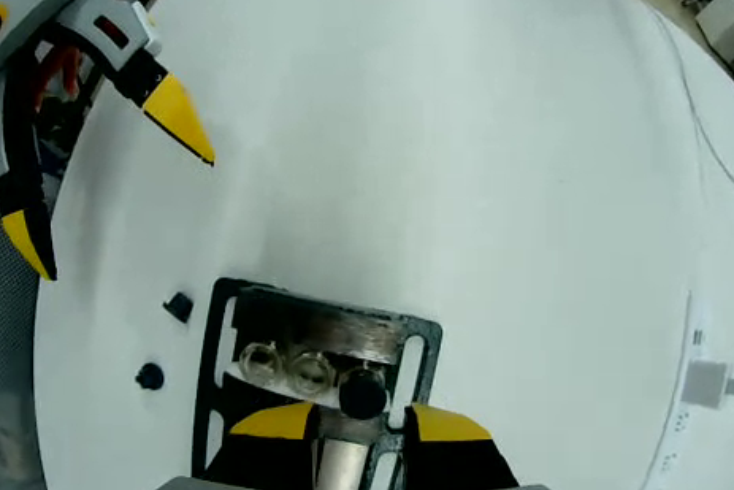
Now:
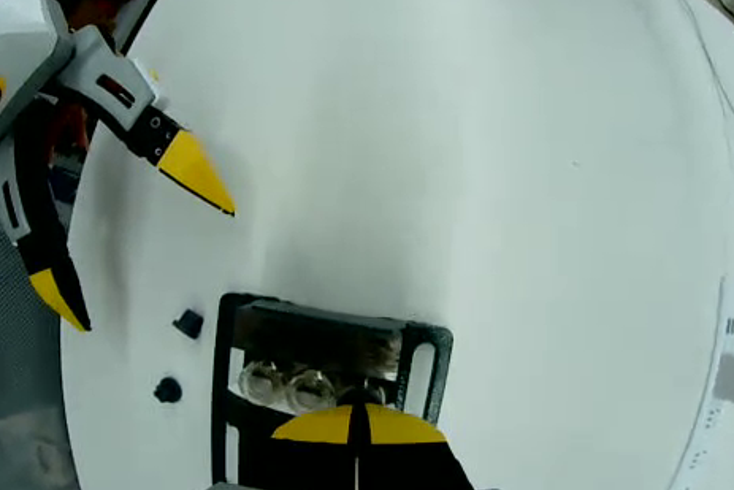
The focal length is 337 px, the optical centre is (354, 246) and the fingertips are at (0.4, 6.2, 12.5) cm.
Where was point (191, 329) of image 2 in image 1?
[181, 313]
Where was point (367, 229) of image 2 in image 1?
[358, 221]
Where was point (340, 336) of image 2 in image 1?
[341, 320]
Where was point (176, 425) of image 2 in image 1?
[156, 414]
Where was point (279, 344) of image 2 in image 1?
[281, 324]
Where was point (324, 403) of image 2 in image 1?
[325, 387]
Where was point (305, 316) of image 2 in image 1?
[304, 300]
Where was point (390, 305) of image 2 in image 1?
[378, 296]
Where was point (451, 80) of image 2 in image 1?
[443, 90]
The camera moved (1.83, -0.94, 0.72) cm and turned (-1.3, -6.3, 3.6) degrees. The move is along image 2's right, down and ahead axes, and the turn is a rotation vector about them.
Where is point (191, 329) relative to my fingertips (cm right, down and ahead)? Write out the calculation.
Match in image 1: (181, 313)
Lens distortion: noticeable, but triangulation still works here
Corrected for the turn = (181, 313) rotated by (1.3, 6.3, -3.6) degrees = (230, 311)
Shift in x = 230 - 191 = 39 px
Pixels from centre = 230 - 354 = -124 px
Depth = (focal length × move right - pixels from centre × move ahead) / shift = (337 × 1.83 - (-124) × 0.72) / 39 = (616.71 - (-89.28)) / 39 = 705.99 / 39 = 18.1 cm
Right of the camera ≈ -9.7 cm
Down from the camera ≈ 5.0 cm
From the fingertips = (right, down, depth) - fingertips = (-9.7, 5.0, 18.1) - (0.4, 6.2, 12.5) = (-10.1, -1.2, 5.6) cm
Between the fingers? no
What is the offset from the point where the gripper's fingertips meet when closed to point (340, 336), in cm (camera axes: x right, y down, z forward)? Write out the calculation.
Match in image 1: (341, 320)
Lens distortion: small
Corrected for the turn = (341, 320) rotated by (1.3, 6.3, -3.6) degrees = (382, 312)
Shift in x = 382 - 340 = 42 px
Pixels from centre = 382 - 354 = 28 px
Depth = (focal length × move right - pixels from centre × move ahead) / shift = (337 × 1.83 - 28 × 0.72) / 42 = (616.71 - 20.16) / 42 = 596.55 / 42 = 14.2 cm
Right of the camera = (x - centre x) × depth / focal length = (340 - 354) × 14.2 / 337 = -0.6 cm
Down from the camera = (y - centre y) × depth / focal length = (336 - 246) × 14.2 / 337 = 3.8 cm
From the fingertips = (right, down, depth) - fingertips = (-0.6, 3.8, 14.2) - (0.4, 6.2, 12.5) = (-1.0, -2.4, 1.7) cm
Between the fingers? no
